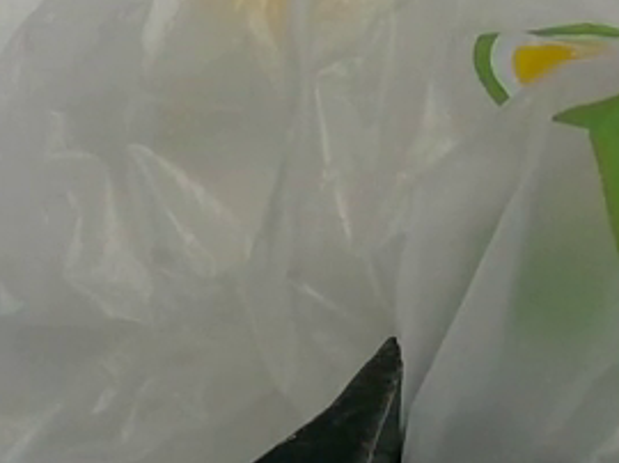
sensor-to-surface at (30, 404) distance: 10.0 in
true distance the surface at (166, 377) to the surface at (196, 237): 1.6 in
the surface at (196, 237) camera range: 10.4 in
the surface at (225, 111) distance to camera: 10.5 in
sensor-to-surface at (33, 324) distance: 10.1 in
camera range to the surface at (28, 69): 11.1 in
the surface at (166, 377) distance from viewpoint: 10.2 in
true distance the surface at (230, 166) to the surface at (30, 404): 3.3 in
